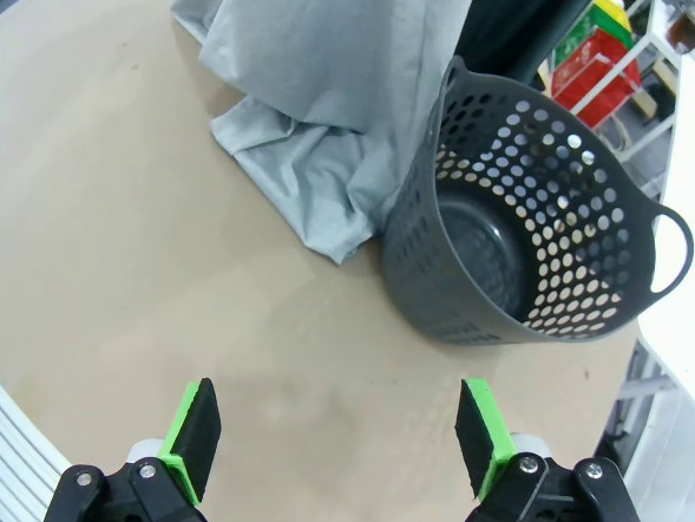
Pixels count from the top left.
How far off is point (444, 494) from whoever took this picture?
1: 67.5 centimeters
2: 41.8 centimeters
2
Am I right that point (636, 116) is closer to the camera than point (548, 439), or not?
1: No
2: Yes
1
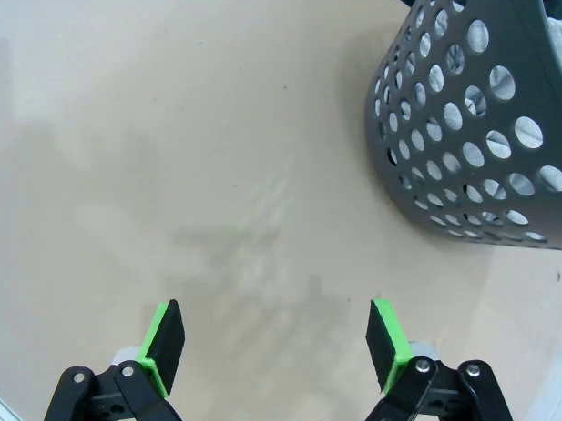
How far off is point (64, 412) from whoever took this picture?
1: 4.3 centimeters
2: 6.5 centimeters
2
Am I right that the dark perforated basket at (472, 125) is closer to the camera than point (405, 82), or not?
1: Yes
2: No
1
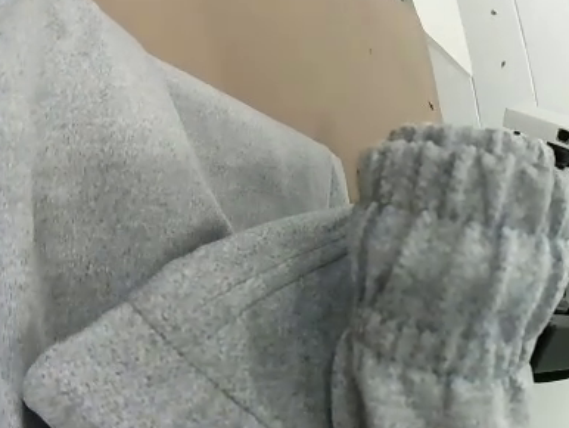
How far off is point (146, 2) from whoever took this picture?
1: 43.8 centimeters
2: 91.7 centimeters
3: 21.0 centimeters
3
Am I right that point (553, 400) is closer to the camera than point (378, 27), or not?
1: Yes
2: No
2
